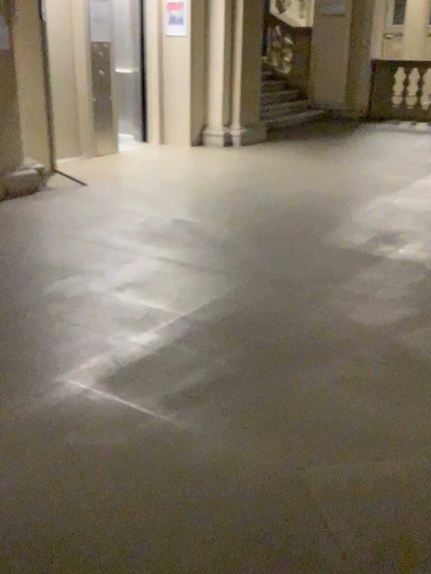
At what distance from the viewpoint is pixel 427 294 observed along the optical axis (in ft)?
11.4

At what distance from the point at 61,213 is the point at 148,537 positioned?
3.58 m

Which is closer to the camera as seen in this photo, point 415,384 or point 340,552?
point 340,552

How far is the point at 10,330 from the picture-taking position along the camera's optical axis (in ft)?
9.63

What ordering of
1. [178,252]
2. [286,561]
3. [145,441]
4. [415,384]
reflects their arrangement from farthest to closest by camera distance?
[178,252] > [415,384] > [145,441] > [286,561]

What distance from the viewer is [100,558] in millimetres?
1665

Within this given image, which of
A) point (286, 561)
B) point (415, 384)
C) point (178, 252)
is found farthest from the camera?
point (178, 252)

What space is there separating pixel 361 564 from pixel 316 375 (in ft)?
3.27

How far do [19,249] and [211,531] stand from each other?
9.11 feet

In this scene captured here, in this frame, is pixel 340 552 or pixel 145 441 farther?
pixel 145 441

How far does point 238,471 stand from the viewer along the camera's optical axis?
202cm

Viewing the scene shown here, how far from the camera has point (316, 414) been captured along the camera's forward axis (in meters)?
2.33

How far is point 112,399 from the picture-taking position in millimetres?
2405

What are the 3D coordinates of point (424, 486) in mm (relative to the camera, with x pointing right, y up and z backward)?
(634, -605, -1979)

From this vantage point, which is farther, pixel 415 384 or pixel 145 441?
pixel 415 384

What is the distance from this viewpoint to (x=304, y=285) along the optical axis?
11.6 ft

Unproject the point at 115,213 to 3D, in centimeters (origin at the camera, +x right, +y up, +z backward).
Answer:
(-77, 57, -494)

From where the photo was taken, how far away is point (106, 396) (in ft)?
7.95

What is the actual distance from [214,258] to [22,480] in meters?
2.24

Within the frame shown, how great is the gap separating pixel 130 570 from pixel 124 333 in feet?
4.65

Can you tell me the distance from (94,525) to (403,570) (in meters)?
0.82

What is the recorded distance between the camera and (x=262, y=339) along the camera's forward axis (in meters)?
2.91

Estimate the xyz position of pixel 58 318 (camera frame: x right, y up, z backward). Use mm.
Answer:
(-753, -150, -3075)
